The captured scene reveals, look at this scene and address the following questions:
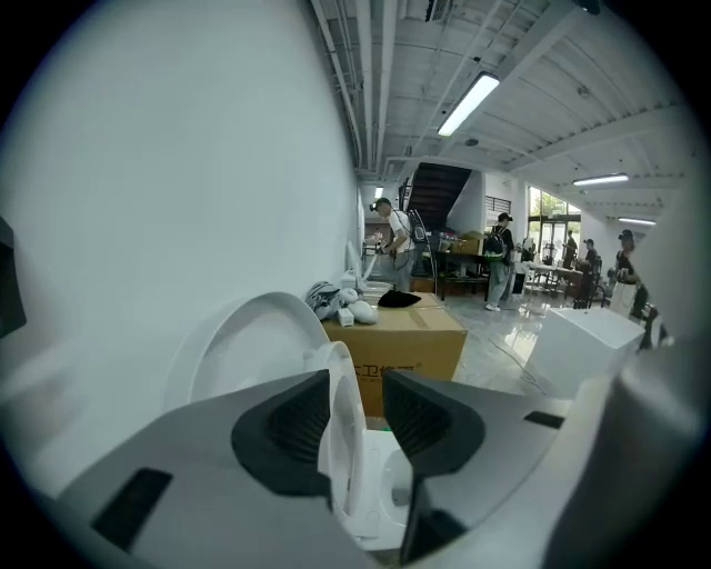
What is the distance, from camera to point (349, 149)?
7.998ft

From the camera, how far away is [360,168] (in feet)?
11.190

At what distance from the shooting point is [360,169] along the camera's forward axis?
347.2 centimetres

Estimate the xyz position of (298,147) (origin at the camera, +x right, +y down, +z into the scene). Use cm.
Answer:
(-28.3, -68.7, 66.8)

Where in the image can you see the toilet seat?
(339,411)

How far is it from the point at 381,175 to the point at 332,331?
457.1cm

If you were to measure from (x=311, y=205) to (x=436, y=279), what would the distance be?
307.4 cm

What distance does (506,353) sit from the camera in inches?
55.34

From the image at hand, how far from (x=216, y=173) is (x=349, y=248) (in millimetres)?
2165

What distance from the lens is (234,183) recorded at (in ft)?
1.123

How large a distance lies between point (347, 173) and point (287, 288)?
239.2 centimetres

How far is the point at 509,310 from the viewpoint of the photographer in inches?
97.12

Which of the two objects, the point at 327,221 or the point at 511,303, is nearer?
the point at 327,221

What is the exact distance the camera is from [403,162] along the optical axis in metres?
3.303

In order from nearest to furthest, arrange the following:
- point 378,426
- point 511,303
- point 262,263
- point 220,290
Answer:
point 220,290 → point 262,263 → point 378,426 → point 511,303

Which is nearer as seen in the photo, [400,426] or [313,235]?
[400,426]

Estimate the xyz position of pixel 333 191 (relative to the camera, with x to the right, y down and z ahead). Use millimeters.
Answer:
(-210, -910, 1490)

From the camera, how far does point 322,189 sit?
1136 millimetres
